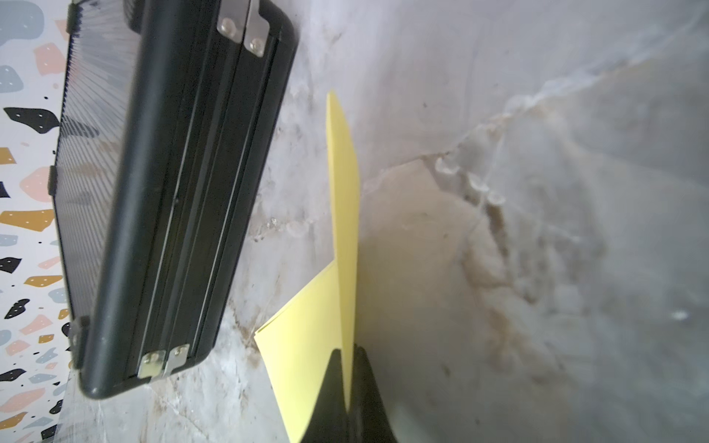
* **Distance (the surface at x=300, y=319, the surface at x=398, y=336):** 5.2 centimeters
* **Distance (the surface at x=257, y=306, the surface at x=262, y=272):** 1.9 centimeters
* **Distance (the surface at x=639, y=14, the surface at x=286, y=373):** 17.2 centimeters
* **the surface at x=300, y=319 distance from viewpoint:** 12.3 centimeters
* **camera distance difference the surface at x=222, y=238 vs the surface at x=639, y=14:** 8.0 centimeters
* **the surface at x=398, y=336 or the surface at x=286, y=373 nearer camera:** the surface at x=398, y=336
